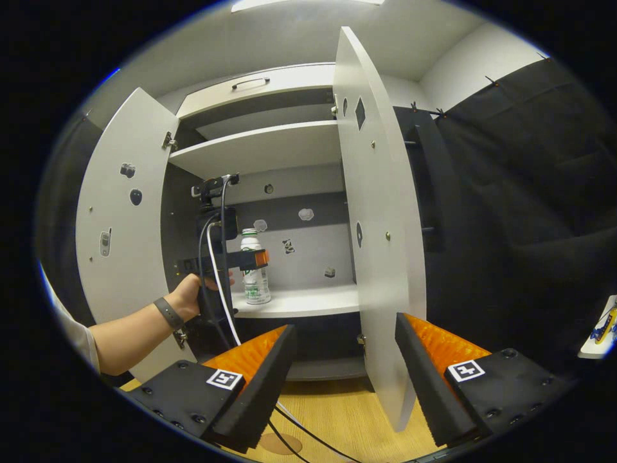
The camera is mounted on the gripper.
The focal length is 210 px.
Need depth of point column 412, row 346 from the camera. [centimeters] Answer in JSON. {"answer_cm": 8.8}
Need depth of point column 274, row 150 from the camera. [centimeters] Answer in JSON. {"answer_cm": 53.7}
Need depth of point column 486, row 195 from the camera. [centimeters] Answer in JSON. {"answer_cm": 68.7}
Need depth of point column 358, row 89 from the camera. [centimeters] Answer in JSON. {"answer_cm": 19.4}
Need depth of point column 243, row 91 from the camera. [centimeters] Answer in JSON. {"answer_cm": 43.8}
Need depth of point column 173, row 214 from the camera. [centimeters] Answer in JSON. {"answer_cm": 50.3}
